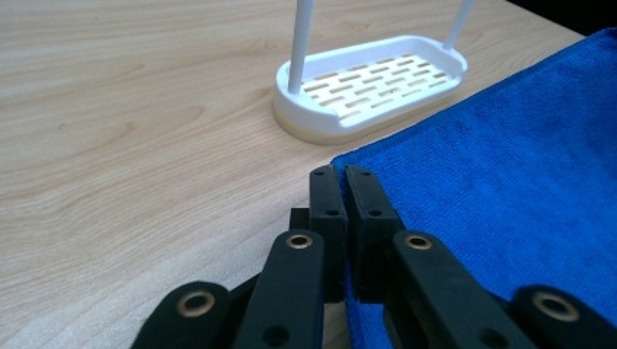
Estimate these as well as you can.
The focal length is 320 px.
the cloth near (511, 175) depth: 190 mm.
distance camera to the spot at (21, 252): 132 mm.
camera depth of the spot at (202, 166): 177 mm.
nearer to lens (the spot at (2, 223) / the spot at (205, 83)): The spot at (2, 223).
